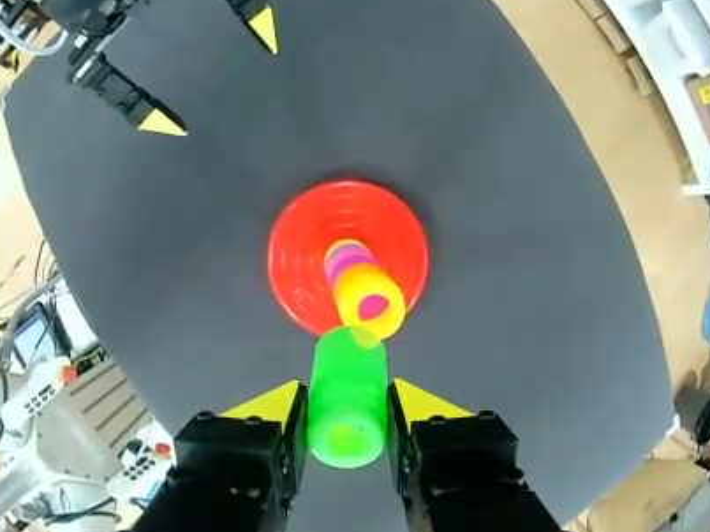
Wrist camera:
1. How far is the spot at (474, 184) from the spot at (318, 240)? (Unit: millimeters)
187 millimeters
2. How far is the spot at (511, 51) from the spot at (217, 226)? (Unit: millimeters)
415 millimeters
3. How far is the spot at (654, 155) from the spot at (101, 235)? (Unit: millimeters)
1772 millimeters
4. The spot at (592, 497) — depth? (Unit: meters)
0.465 meters
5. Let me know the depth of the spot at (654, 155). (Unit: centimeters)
112.5 centimeters
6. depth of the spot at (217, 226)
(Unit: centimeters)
39.3 centimeters
